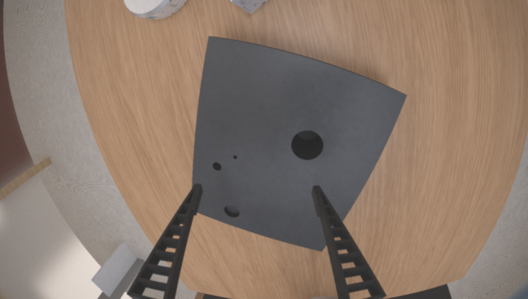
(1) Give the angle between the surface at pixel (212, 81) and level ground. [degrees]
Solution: 0 degrees
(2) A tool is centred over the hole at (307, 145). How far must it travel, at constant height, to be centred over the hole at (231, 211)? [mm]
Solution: 116 mm
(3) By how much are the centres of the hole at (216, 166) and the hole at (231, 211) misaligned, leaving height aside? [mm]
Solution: 59 mm
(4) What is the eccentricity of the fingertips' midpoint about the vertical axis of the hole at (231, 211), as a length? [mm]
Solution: 82 mm
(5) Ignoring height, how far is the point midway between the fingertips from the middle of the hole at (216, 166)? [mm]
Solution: 54 mm
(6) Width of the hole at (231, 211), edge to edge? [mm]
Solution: 18 mm
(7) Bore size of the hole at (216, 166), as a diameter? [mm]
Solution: 10 mm
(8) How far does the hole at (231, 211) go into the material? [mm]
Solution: 7 mm
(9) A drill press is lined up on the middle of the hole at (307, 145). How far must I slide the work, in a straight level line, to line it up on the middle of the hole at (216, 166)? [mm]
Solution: 91 mm
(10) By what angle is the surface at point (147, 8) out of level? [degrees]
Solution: 1 degree
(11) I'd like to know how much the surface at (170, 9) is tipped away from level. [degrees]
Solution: 90 degrees
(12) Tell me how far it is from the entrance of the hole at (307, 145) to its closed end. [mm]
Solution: 46 mm
